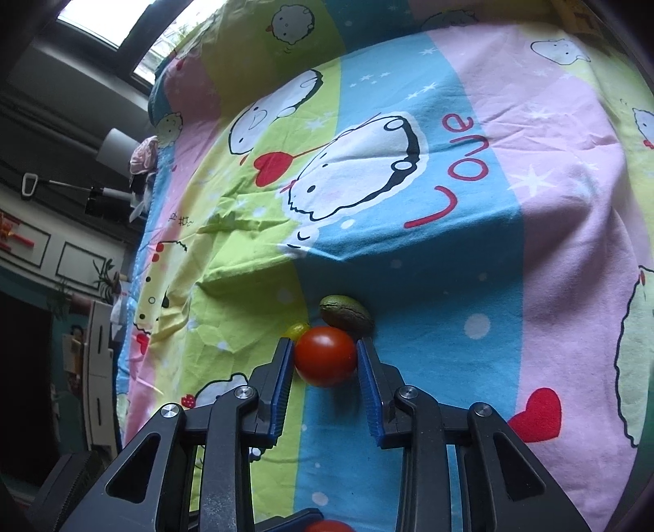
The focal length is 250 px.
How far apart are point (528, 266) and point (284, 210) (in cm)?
15.6

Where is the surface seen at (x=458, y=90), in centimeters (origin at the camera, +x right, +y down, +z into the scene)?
(10.0, -14.3, 12.9)

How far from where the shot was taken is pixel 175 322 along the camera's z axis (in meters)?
0.24

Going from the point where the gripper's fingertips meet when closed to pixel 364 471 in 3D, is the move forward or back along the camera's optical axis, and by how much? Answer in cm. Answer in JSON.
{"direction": "back", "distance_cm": 2.2}

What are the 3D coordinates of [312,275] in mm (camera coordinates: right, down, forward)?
(-7, -3, 138)

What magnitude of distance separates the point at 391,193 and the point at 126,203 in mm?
1368

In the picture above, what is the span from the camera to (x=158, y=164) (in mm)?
402

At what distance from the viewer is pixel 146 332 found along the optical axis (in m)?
0.29

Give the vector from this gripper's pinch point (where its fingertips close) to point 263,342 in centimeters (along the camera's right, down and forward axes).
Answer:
(-4.4, 0.6, 3.8)

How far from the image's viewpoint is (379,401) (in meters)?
0.08

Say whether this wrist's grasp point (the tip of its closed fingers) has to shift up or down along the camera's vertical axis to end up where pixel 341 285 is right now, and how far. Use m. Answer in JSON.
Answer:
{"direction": "up", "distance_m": 0.034}

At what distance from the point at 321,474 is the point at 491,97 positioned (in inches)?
10.93

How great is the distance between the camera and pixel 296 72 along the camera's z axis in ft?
0.94

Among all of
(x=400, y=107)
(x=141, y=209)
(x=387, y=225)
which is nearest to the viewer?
(x=387, y=225)

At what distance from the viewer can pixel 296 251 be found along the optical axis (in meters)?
0.14

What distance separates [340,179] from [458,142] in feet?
0.26

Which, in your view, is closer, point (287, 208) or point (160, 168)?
point (287, 208)

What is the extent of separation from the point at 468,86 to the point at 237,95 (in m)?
0.38

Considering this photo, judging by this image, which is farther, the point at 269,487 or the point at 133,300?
the point at 133,300

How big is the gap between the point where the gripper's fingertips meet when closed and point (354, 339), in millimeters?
16

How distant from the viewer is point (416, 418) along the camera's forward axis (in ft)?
0.22

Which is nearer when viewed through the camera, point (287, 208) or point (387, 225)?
point (387, 225)

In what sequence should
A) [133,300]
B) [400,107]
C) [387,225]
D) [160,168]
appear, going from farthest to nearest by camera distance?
[160,168] > [133,300] > [400,107] > [387,225]

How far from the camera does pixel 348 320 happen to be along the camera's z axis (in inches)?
5.08

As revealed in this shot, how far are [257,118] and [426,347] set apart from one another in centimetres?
34.1

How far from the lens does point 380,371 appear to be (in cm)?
9.3

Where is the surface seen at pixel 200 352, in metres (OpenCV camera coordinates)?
(-0.096, 0.055, 0.171)
